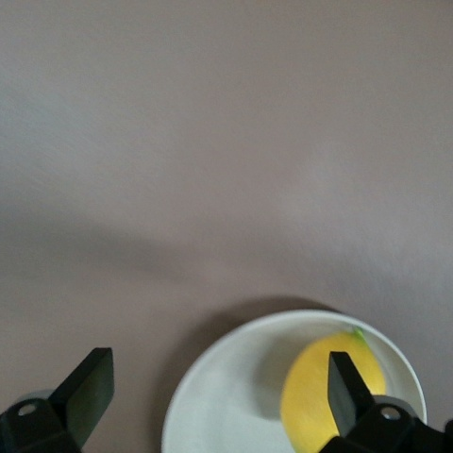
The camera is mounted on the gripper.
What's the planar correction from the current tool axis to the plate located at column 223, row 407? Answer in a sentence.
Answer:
To center the plate located at column 223, row 407 on the tool axis, the gripper moves 0.2 inches left and 3.1 inches down.
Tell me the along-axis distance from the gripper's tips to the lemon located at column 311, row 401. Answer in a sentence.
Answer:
The axial distance from the jaws to the lemon located at column 311, row 401 is 2.5 inches.
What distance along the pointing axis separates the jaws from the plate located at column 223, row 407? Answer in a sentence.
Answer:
Counting only the direction the gripper points, the plate located at column 223, row 407 is ahead of the jaw tips by 4.0 inches.
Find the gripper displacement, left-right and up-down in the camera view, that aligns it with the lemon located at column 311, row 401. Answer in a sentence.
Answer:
Pointing the fingers straight at the lemon located at column 311, row 401 calls for a shift of 2.1 inches right and 2.1 inches down.
